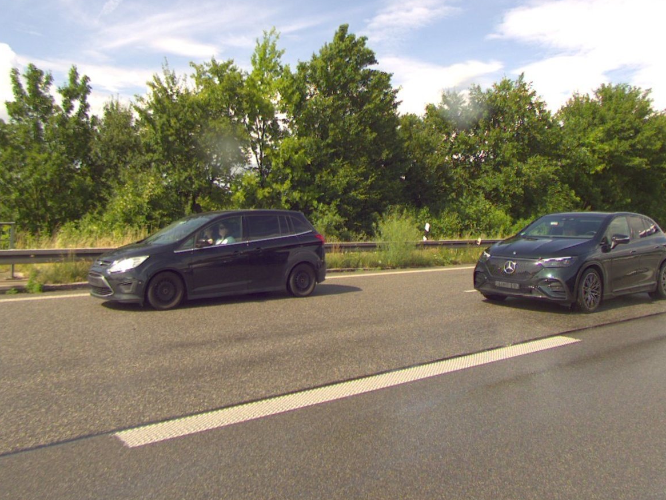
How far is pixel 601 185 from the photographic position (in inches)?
1405

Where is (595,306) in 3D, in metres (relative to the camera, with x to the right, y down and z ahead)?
(4.23, 0.87, 9.63)

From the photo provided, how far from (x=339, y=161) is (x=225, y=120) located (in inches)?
186

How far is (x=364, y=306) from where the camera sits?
968cm

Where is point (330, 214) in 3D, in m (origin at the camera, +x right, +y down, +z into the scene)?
(-0.14, -1.24, 20.88)

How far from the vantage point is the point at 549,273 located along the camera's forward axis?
9.49 meters

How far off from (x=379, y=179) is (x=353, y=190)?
8.00 feet

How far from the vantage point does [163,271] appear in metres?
8.89

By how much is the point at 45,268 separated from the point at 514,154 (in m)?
27.8

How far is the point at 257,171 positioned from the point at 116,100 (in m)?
5.82

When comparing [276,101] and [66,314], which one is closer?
[66,314]

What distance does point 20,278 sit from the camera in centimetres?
1170

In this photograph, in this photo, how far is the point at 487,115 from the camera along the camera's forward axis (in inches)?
1255

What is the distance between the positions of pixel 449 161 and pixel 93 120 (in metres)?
20.9

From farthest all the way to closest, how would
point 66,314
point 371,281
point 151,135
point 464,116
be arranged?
point 464,116 > point 151,135 > point 371,281 > point 66,314

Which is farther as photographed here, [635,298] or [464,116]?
[464,116]

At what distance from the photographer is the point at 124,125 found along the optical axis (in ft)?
64.0

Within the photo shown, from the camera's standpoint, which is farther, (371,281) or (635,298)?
(371,281)

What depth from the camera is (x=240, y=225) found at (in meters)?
10.3

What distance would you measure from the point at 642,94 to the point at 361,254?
30.4 metres

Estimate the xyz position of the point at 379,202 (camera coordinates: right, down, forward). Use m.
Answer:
(1.88, -1.90, 23.48)

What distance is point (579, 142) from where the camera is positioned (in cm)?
3556

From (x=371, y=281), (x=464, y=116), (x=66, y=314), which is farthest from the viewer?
(x=464, y=116)
